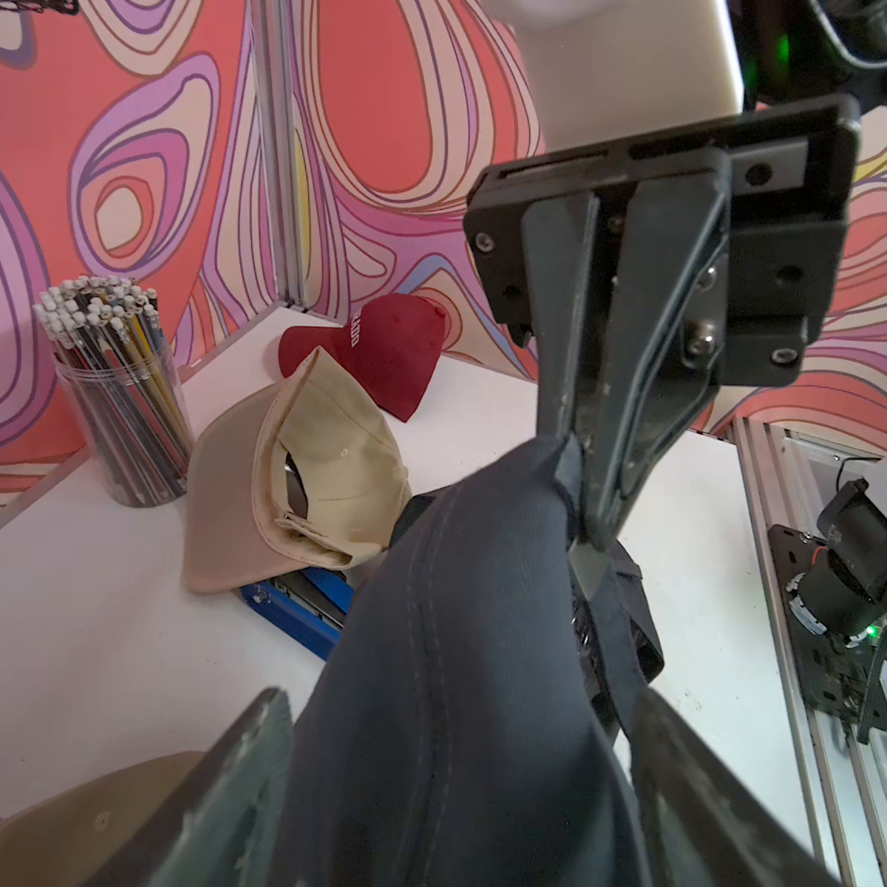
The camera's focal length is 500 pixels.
**Question:** The beige cap at column 315, row 420 is the destination. Which way should the pencil tub at column 123, row 386 be pushed: left or right?
**Answer:** right

**Question:** Does forward motion of 6.7 inches put the gripper's fingertips on the near side of the point level with the pencil tub at column 123, row 386?
**Answer:** yep

